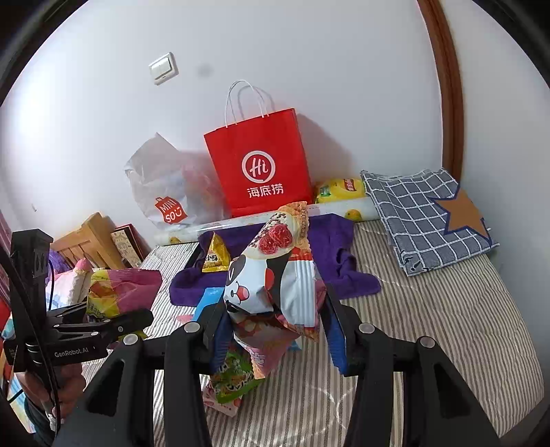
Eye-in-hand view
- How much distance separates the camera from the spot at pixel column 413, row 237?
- approx. 346 millimetres
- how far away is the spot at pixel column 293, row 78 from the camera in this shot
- approx. 437 millimetres
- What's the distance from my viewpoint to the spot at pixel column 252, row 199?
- approx. 553 millimetres
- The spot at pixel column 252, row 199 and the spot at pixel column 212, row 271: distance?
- approx. 218 millimetres
